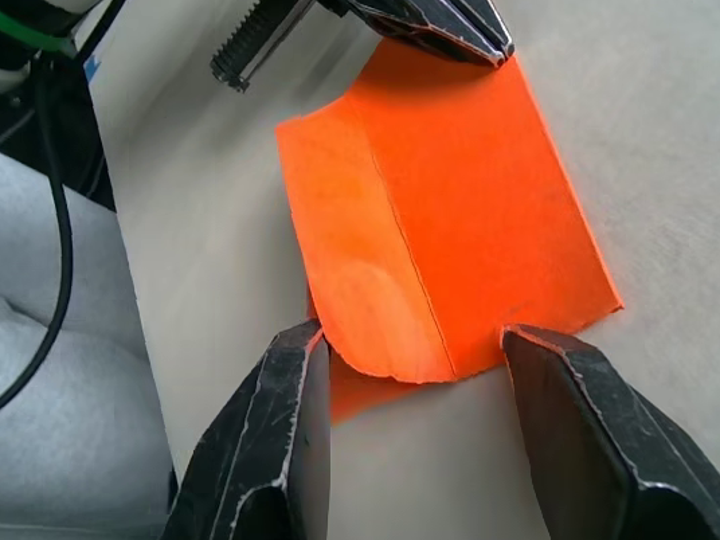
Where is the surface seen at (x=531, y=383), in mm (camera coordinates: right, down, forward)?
(29, 19, 87)

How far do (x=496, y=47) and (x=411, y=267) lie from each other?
57 mm

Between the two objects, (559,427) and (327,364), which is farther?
(327,364)

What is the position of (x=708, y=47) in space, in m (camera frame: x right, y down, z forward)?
(0.068, -0.044, 0.099)

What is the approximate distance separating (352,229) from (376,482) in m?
0.058

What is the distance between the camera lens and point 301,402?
0.234 ft

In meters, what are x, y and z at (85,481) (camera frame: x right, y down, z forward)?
(-0.221, 0.171, 0.430)

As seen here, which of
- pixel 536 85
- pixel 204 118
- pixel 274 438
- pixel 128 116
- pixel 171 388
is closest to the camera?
pixel 274 438

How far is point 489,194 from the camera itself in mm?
118

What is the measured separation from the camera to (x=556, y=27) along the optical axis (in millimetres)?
123

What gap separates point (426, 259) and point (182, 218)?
132mm

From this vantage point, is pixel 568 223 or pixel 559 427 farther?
pixel 568 223

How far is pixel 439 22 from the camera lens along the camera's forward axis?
4.92 inches

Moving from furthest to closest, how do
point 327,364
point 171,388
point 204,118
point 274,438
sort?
point 204,118 > point 171,388 > point 327,364 > point 274,438

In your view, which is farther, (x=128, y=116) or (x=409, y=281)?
(x=128, y=116)

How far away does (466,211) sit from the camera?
120 mm

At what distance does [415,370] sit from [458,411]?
0.041ft

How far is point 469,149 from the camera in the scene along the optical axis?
125mm

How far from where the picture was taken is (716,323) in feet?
0.273

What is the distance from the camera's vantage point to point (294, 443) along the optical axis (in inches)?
2.56

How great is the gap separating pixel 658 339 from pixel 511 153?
0.051 m

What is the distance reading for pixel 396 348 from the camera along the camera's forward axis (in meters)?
0.112

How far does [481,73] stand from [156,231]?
158 millimetres
